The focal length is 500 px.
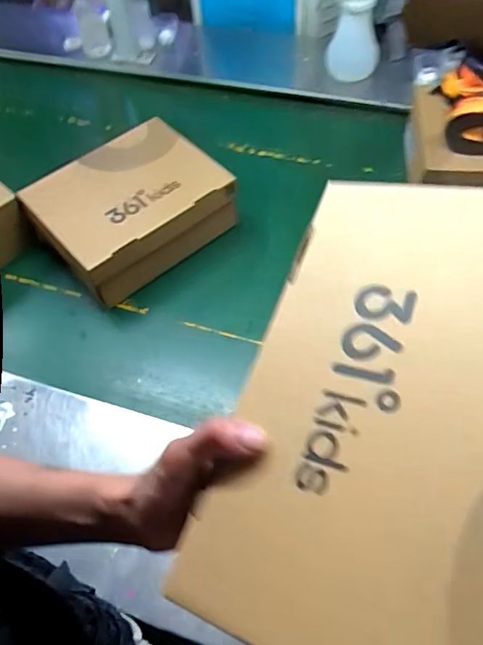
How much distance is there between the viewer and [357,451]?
278 millimetres

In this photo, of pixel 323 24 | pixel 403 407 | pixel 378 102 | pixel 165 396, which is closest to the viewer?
pixel 403 407

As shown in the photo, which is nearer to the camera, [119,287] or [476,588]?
[476,588]

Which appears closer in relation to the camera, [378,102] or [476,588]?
[476,588]

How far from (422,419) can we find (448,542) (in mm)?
62

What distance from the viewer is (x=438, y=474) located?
0.260 m

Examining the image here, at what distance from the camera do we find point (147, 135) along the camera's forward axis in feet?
2.907

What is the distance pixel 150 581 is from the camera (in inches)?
23.49

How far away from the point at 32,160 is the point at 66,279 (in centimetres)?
45.0

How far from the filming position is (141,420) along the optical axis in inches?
28.27

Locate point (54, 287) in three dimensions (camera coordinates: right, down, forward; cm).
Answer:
(-32.3, -6.0, 87.0)

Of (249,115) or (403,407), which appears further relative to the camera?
(249,115)

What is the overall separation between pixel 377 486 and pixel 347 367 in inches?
2.76

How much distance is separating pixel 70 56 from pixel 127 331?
744 mm

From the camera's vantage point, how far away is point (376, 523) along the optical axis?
0.260 meters

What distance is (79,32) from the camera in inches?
45.47

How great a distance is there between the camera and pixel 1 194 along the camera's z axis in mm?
836

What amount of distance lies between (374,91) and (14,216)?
816mm

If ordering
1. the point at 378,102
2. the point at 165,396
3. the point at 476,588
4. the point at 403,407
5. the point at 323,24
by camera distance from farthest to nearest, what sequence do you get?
the point at 323,24 → the point at 378,102 → the point at 165,396 → the point at 403,407 → the point at 476,588

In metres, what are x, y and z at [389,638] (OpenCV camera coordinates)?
(0.069, 0.147, 0.234)

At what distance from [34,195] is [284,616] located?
75.1 centimetres

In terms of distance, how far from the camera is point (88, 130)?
112.4 centimetres

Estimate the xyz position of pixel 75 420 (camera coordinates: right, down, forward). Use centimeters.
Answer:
(-23.8, 14.0, 72.2)
